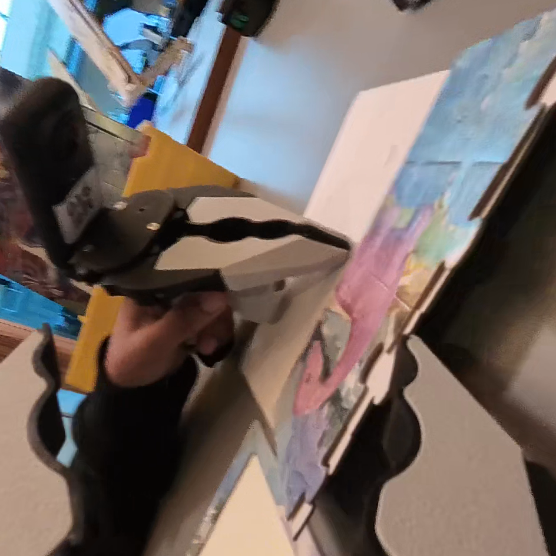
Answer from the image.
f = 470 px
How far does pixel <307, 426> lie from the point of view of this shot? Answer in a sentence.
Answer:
The depth at pixel <307, 426> is 189 mm.
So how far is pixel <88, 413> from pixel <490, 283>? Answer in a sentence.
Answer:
The distance separating pixel <88, 413> and pixel <490, 283> is roughly 307 mm.
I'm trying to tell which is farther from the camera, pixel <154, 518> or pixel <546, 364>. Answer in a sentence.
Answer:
Between pixel <154, 518> and pixel <546, 364>, the one lying at greater depth is pixel <154, 518>.
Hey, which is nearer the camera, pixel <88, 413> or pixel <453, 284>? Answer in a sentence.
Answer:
Looking at pixel <88, 413> and pixel <453, 284>, the camera sits closer to pixel <453, 284>.
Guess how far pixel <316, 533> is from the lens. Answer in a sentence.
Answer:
The camera is separated from pixel <316, 533> by 188 mm.
